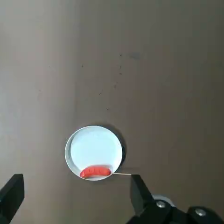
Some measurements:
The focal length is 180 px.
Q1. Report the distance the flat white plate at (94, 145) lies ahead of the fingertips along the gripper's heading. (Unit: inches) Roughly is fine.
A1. 17in

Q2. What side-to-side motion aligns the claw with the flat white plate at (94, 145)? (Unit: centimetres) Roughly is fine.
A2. Right: 3cm

